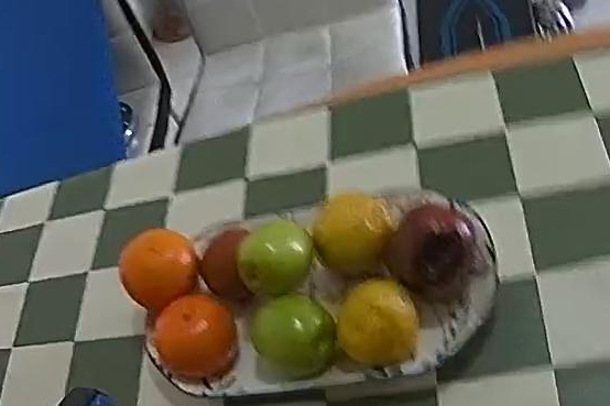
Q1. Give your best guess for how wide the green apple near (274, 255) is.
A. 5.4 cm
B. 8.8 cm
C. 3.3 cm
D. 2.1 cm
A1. A. 5.4 cm

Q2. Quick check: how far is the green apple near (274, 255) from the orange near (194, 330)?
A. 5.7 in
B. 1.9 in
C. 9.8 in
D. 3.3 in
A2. D. 3.3 in

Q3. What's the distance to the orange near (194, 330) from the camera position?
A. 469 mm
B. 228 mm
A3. A. 469 mm

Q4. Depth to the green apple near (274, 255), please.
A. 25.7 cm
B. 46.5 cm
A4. B. 46.5 cm

